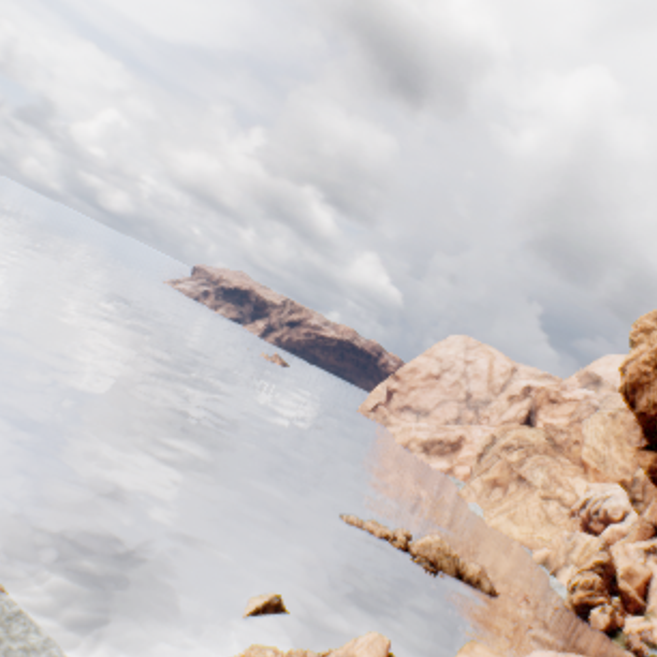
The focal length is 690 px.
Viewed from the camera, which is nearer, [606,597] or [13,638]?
[13,638]

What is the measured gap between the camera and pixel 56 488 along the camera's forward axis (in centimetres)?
4827

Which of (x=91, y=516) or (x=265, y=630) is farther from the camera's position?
(x=91, y=516)

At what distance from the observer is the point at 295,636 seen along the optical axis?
1712 inches

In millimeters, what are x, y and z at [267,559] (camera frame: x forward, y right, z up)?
(52867, -4011, -16486)

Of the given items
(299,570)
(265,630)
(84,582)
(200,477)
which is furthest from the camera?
(200,477)

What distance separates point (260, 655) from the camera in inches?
1381

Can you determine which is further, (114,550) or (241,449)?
(241,449)

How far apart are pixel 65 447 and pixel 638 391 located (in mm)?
45528

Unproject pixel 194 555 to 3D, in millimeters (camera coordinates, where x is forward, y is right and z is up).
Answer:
(48051, -8373, -14524)

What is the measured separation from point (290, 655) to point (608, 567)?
57120mm

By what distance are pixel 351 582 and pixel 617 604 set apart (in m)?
39.3

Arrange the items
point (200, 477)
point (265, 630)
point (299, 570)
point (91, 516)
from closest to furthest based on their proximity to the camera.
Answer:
point (265, 630) → point (91, 516) → point (299, 570) → point (200, 477)

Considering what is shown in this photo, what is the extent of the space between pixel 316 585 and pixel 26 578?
71.9ft

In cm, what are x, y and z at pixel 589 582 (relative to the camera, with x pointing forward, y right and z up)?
(7744, 2968, -2812)

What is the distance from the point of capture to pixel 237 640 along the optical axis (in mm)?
39990

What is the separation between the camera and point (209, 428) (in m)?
82.0

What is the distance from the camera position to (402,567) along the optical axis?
215 ft

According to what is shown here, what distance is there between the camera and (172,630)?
38182 mm

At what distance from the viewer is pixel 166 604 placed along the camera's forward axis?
40370 millimetres

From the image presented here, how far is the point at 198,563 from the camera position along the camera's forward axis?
47113mm

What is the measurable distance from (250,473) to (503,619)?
2778 centimetres

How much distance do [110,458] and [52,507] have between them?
1276cm
